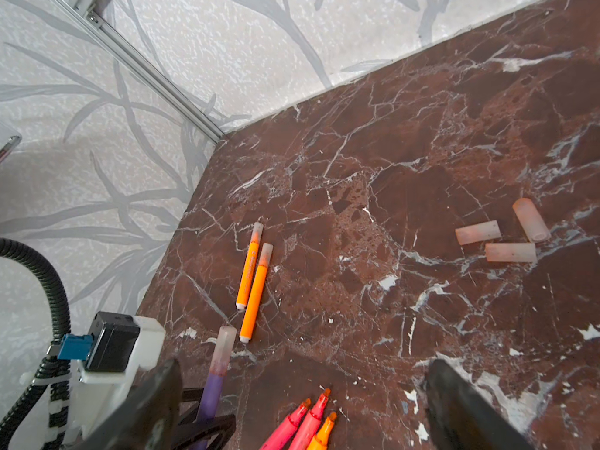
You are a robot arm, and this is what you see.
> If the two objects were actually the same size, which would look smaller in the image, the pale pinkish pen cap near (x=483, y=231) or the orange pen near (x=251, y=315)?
The orange pen
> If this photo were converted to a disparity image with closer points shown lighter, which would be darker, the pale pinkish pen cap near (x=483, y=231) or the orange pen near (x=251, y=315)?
The orange pen
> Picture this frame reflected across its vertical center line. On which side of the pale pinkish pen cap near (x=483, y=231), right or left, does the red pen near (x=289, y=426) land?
Right
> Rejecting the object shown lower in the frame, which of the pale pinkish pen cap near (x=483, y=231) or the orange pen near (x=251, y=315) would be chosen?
The pale pinkish pen cap
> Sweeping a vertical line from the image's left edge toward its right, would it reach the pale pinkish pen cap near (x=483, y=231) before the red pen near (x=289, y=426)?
No
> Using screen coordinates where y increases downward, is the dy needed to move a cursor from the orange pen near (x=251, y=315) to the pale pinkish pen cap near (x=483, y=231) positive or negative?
Negative
